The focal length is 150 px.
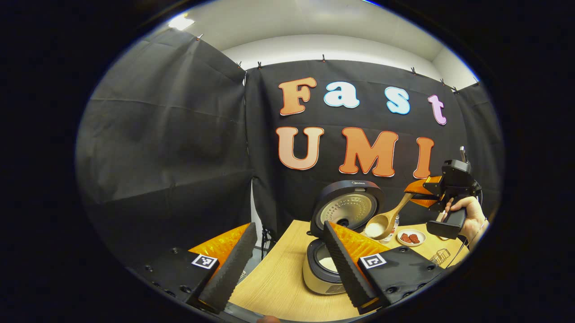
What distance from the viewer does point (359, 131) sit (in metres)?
0.726

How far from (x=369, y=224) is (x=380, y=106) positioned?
76.7 cm

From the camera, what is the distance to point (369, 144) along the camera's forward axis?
2.359 ft

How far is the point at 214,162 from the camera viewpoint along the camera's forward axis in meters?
0.690

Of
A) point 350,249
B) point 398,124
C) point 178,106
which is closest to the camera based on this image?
point 350,249

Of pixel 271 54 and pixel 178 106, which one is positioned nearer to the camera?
pixel 178 106

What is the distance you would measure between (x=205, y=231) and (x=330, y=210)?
66.3cm

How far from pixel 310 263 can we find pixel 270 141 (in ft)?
2.661

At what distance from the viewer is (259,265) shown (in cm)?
42.1

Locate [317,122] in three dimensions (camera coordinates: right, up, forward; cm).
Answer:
(17.5, 27.0, 79.6)

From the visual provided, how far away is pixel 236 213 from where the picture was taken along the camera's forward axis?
2.854 ft

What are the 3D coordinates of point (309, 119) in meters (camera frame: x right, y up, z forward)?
(0.132, 0.297, 0.806)

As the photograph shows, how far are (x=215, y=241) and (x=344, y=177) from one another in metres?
0.794

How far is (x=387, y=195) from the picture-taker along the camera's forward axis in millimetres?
714

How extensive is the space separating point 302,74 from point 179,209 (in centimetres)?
111.7

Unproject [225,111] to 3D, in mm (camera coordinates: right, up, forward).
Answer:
(-363, 350, 738)

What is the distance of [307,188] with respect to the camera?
34.16 inches

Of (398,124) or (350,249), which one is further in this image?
(398,124)

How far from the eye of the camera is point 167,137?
41.8 centimetres

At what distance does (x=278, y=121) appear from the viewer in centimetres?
86.2

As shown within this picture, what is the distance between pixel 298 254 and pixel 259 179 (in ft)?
2.076

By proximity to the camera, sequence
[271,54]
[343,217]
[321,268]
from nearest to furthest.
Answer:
[321,268] < [343,217] < [271,54]

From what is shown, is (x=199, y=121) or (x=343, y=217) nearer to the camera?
(x=343, y=217)
